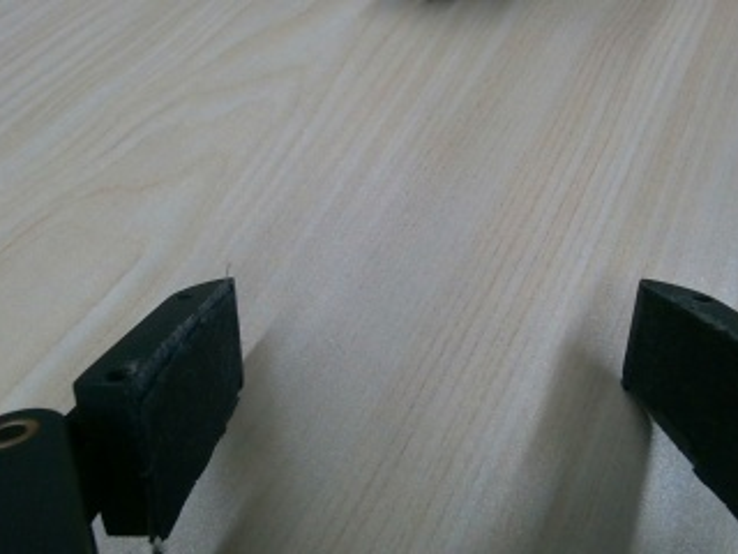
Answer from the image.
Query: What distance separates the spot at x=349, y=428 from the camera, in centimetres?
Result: Roughly 10.0 cm.
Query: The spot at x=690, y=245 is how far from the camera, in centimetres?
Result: 11.6 cm or so.
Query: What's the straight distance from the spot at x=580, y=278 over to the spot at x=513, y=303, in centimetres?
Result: Around 1.7 cm, point to point.
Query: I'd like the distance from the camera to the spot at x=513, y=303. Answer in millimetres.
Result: Around 111 mm.
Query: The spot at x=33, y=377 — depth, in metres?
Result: Estimated at 0.107 m.
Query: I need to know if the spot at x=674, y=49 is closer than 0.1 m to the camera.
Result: no
